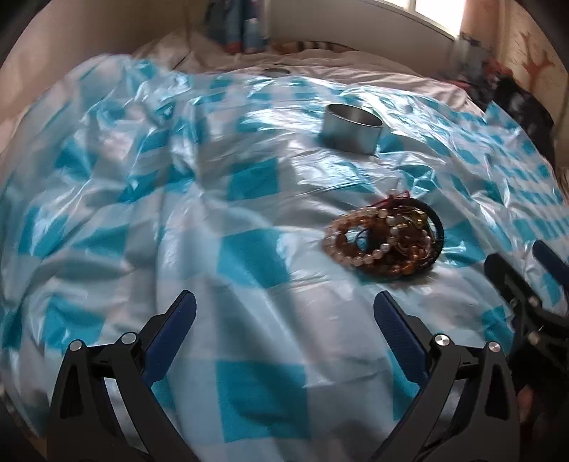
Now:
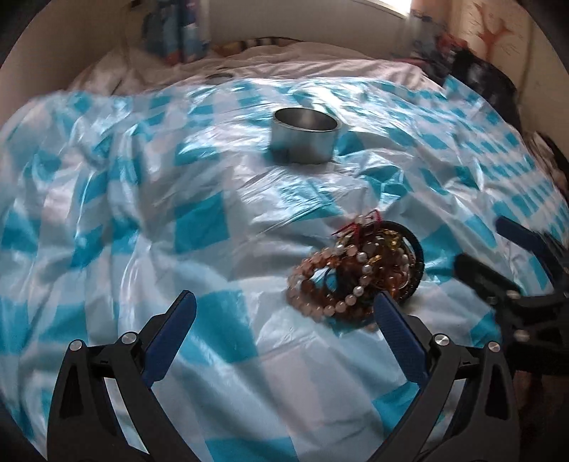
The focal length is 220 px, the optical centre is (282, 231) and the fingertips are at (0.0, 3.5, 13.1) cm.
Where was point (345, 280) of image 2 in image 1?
[373, 242]
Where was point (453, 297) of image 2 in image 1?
[468, 280]
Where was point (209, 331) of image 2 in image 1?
[249, 259]
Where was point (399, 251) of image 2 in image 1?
[423, 232]
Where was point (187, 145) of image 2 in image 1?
[248, 118]
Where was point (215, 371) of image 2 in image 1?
[248, 292]
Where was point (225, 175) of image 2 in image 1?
[280, 146]
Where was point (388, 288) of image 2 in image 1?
[410, 255]
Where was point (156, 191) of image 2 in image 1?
[216, 150]
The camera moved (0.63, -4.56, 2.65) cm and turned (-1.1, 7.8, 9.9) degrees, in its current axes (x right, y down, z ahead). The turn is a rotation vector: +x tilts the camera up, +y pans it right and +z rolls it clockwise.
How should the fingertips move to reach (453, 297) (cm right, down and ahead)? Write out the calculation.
Match in image 1: (468, 280)
Lens distortion: too large to triangulate
Estimated depth ≈ 15.1 cm
Right of the camera ≈ 16.0 cm
Down from the camera ≈ 6.1 cm
Offset = (right, down, depth) − fingertips = (16.0, 6.1, 15.1) − (0.0, 3.5, 13.1) = (16.0, 2.6, 2.0) cm
Between the fingers? no
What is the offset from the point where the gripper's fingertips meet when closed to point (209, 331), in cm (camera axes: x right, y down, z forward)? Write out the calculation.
Match in image 1: (249, 259)
Lens distortion: too large to triangulate
Estimated depth ≈ 13.5 cm
Right of the camera ≈ -5.0 cm
Down from the camera ≈ 7.0 cm
Offset = (right, down, depth) − fingertips = (-5.0, 7.0, 13.5) − (0.0, 3.5, 13.1) = (-5.0, 3.5, 0.4) cm
Between the fingers? no
